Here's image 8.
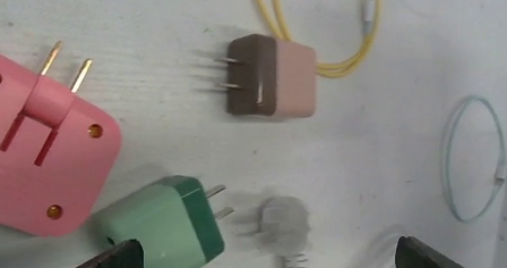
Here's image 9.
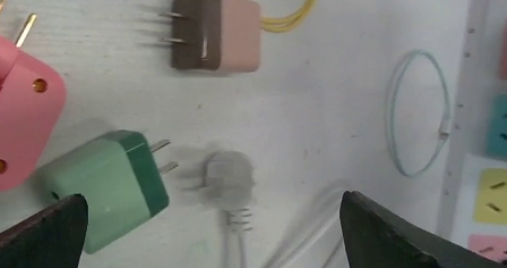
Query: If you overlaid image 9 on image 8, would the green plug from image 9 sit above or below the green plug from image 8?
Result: Above.
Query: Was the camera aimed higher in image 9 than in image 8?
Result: No.
